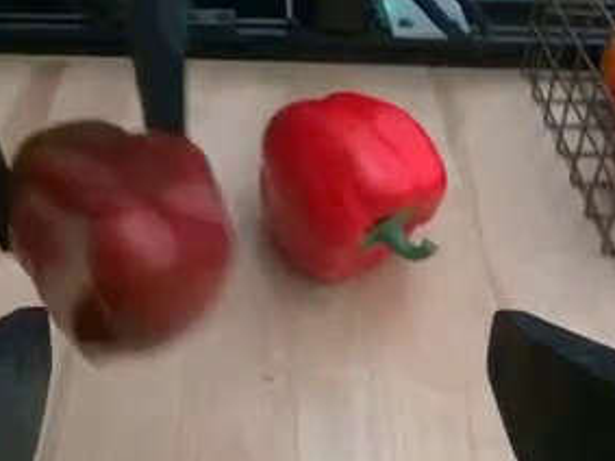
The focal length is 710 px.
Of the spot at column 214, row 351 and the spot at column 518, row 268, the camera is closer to the spot at column 214, row 351.
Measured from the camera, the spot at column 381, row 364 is 30.6 cm away.
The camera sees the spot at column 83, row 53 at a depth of 44.7 cm.
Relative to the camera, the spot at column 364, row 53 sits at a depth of 46.5 cm.
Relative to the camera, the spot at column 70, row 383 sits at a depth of 28.0 cm.
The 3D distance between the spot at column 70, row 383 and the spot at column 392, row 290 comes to 15.1 cm.
